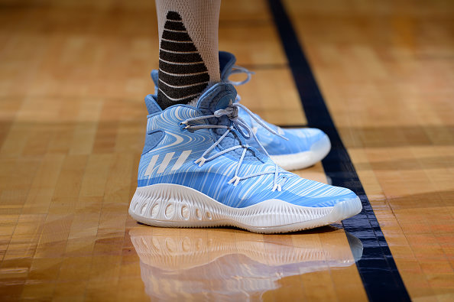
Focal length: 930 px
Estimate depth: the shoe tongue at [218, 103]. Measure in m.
1.26
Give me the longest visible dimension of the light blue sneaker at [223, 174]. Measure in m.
0.30
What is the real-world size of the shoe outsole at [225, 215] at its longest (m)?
0.31
